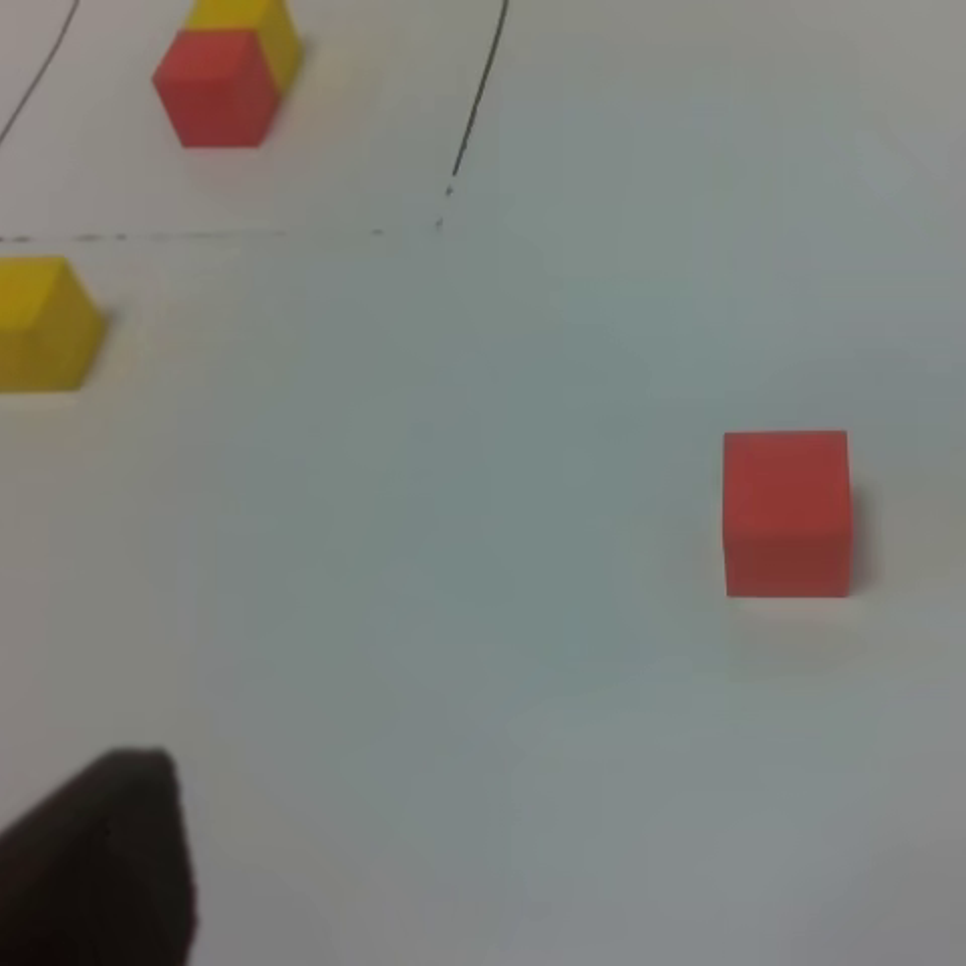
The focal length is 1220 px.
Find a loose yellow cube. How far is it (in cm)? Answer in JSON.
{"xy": [27, 320], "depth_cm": 48.7}
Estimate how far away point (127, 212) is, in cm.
58.4
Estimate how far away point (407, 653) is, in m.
0.411
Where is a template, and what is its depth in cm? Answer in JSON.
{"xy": [347, 145], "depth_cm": 59.7}
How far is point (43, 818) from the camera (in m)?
0.101
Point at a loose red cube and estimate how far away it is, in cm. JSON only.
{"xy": [789, 516], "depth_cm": 38.4}
